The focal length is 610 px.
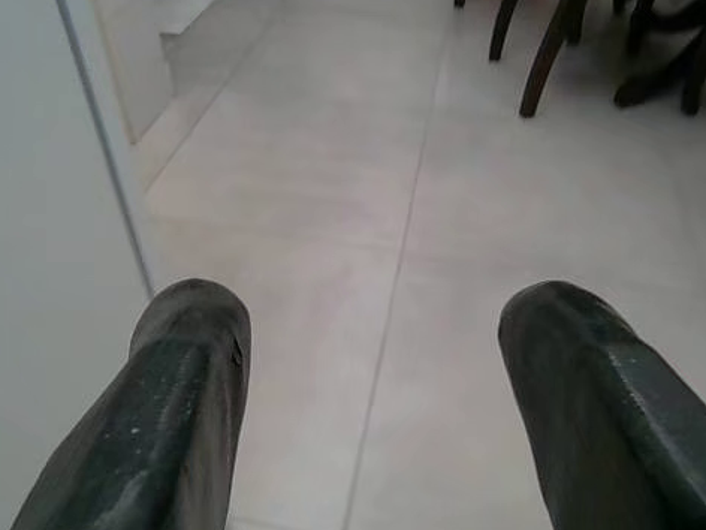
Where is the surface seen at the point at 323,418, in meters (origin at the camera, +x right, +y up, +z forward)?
(-0.042, -0.223, 0.880)

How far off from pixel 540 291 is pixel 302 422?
816 mm

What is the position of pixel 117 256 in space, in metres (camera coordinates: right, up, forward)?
(-0.137, 0.005, 0.353)

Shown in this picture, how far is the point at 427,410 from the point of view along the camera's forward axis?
894 mm

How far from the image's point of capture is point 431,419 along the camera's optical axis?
2.899 feet

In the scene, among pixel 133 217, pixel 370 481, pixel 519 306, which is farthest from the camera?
pixel 370 481

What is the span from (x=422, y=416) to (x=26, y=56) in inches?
29.14

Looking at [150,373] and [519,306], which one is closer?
[150,373]

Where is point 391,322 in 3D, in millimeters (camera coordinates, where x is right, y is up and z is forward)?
(62, -96, 1008)

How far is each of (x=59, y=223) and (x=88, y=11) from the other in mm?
100

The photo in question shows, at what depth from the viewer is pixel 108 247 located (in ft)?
1.125

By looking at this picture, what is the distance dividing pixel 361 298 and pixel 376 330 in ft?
0.235

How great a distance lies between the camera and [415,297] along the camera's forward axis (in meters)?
1.050

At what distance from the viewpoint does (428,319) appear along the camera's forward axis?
1.016 meters

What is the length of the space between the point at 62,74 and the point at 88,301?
11.9 centimetres

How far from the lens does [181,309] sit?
0.261 ft

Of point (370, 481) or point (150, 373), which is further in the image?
point (370, 481)

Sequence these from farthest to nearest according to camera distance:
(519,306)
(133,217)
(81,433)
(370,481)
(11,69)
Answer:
(370,481) > (133,217) > (11,69) > (519,306) > (81,433)

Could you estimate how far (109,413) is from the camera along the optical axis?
0.065m

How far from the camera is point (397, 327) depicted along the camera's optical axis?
1001mm

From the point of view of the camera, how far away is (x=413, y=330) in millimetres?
999

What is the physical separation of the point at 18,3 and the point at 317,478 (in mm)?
697
